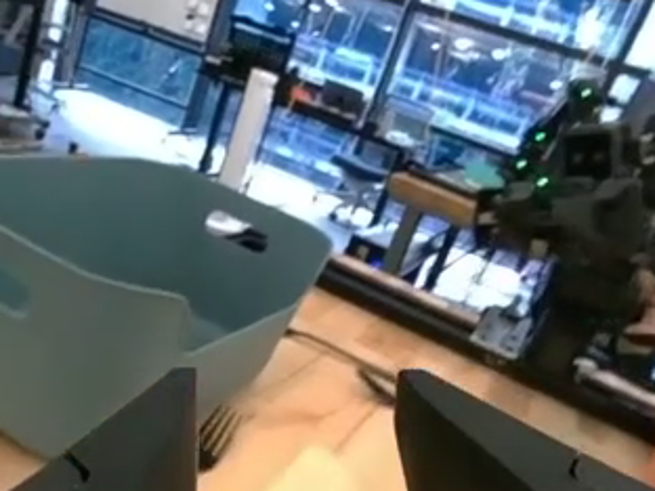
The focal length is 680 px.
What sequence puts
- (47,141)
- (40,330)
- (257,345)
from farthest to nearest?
1. (47,141)
2. (257,345)
3. (40,330)

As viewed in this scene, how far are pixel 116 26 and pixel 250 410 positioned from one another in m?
4.98

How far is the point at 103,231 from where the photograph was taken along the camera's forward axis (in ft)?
1.69

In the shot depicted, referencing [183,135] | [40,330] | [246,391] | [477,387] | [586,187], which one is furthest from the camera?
[183,135]

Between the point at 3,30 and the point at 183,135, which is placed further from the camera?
the point at 183,135

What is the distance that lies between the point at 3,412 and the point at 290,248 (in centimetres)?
25.5

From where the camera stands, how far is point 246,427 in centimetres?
44.5

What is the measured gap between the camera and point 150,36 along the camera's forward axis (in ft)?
15.81

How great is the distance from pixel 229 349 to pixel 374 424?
0.17 meters

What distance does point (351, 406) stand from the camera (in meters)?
0.53

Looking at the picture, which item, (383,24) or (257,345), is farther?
(383,24)

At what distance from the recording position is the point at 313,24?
4.34m

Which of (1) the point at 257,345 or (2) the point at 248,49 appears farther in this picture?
(2) the point at 248,49

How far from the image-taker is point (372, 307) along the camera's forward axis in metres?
0.77

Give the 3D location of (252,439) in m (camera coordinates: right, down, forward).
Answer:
(-0.049, 0.126, 0.434)

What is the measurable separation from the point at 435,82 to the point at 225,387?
4.00 metres

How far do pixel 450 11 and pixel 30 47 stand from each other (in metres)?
2.50

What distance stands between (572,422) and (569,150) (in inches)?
10.01

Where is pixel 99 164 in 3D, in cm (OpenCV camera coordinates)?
(-17.0, -6.0, 49.2)

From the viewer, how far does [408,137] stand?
413.4 centimetres

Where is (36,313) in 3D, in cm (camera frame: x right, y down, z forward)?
(-13.7, 3.2, 30.3)

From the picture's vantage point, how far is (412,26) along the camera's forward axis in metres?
4.24

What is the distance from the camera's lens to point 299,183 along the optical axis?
411.5cm
